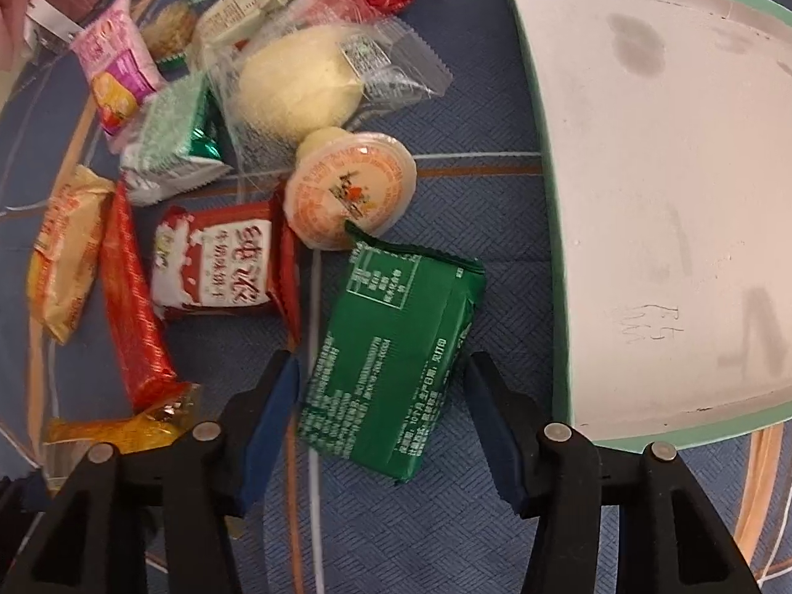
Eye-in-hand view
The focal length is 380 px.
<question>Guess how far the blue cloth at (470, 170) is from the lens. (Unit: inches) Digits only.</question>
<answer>5.6</answer>
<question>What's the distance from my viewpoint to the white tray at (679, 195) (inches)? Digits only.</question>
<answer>4.6</answer>
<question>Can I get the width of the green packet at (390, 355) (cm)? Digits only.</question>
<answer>4.0</answer>
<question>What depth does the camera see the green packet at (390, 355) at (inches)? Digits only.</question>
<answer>4.3</answer>
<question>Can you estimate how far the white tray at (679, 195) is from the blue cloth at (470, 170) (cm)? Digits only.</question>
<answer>9.1</answer>
